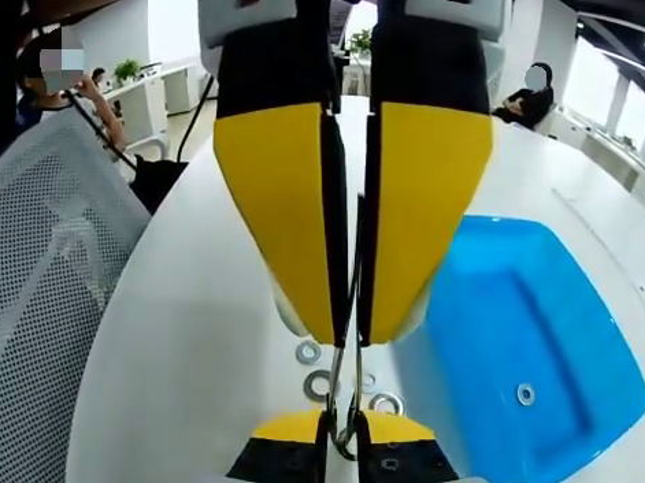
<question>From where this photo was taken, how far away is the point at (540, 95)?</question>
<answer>1.535 m.</answer>
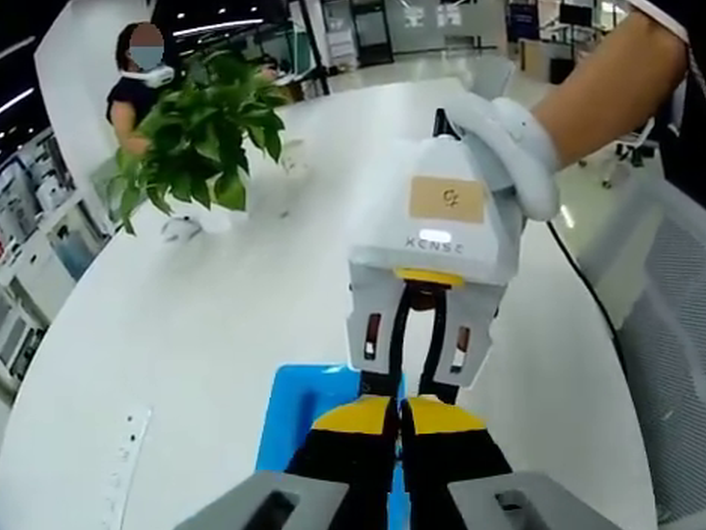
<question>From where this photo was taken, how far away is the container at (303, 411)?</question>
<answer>0.301 m.</answer>
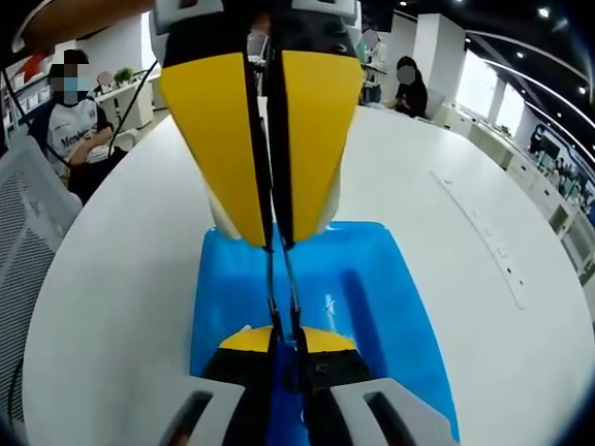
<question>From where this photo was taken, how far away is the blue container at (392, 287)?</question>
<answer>0.127 m.</answer>
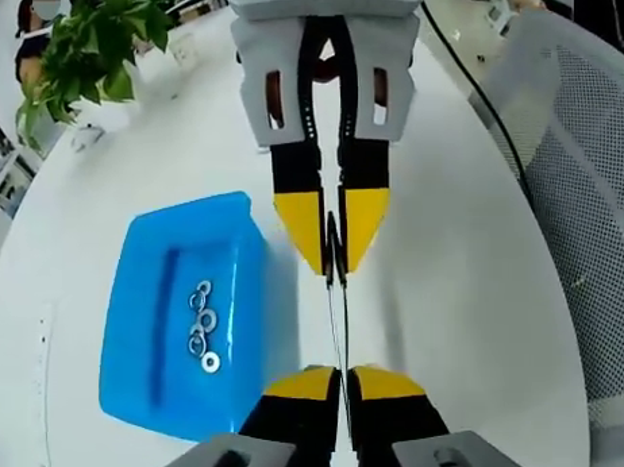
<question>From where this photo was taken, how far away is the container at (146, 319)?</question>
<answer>0.208 m.</answer>
